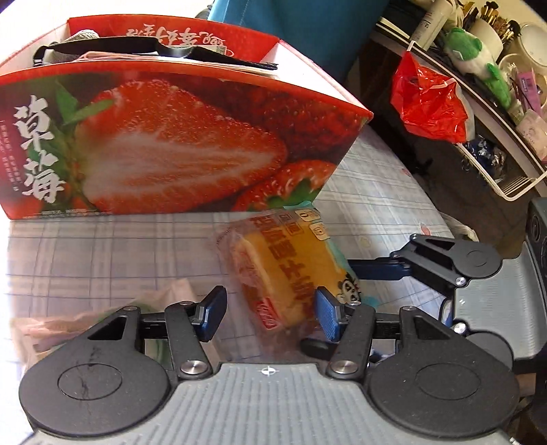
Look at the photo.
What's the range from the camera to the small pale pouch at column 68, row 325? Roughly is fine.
12 centimeters.

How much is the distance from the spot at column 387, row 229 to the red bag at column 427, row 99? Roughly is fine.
23 centimeters.

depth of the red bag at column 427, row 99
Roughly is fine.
31 centimeters.

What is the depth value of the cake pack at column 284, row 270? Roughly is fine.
17 centimeters.

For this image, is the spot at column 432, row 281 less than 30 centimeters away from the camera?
Yes.

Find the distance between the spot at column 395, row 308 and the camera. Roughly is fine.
24 centimeters.

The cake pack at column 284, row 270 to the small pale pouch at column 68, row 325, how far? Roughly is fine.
16 centimeters.

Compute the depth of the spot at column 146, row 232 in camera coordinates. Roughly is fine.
19 centimeters.

